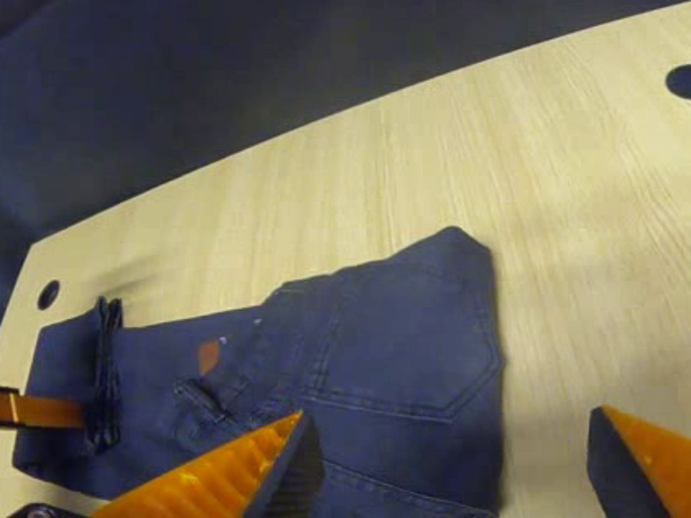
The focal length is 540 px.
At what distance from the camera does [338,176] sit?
539 millimetres

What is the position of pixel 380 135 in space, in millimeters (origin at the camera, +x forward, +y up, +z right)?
(544, 148, 36)

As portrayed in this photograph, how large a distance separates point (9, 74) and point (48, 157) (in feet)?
0.53

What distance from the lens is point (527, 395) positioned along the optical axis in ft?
1.03

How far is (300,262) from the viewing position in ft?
1.62

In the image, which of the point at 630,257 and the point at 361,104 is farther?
the point at 361,104

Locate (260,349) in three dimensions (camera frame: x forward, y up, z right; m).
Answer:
(0.410, -0.081, -0.068)

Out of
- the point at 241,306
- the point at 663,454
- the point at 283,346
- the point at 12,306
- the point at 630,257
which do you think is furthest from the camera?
the point at 12,306

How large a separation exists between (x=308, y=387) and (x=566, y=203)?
24.7 cm

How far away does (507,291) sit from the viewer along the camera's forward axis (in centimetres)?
36.6

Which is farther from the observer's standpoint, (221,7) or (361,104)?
(361,104)

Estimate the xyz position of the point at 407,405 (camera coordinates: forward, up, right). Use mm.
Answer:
(304, -100, 34)

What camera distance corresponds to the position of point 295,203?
54.7 cm

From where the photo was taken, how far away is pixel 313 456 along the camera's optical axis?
0.501ft

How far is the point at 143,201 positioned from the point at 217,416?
1.484 ft

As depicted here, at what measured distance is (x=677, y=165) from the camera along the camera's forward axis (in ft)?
1.13

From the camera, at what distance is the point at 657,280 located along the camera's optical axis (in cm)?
30.6

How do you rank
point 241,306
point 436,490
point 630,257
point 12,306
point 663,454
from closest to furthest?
point 663,454, point 436,490, point 630,257, point 241,306, point 12,306

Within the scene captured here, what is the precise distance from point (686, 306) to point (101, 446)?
502 mm

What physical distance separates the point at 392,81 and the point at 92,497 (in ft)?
1.94

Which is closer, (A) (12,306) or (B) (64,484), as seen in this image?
(B) (64,484)

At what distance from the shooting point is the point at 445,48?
1.655 ft
